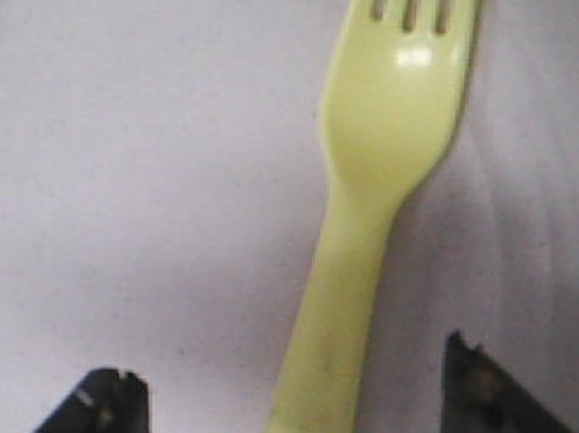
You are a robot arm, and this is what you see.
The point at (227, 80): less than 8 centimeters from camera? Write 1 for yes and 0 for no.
0

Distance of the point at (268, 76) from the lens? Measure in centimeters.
17.2

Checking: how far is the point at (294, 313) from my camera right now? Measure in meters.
0.174

